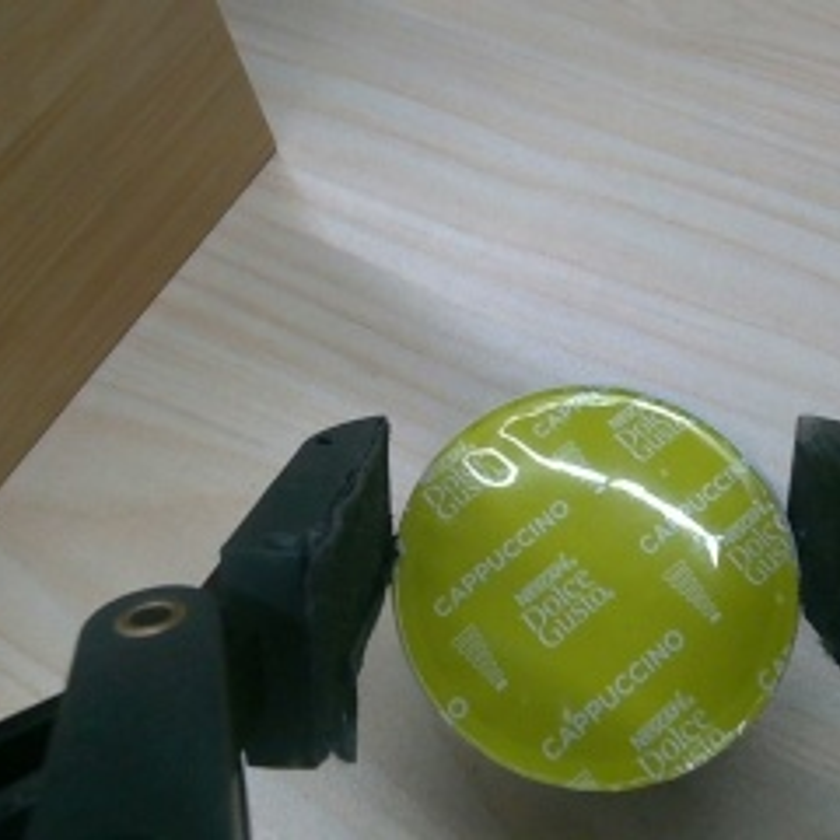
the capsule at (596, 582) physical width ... 4 cm
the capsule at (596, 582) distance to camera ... 8 cm
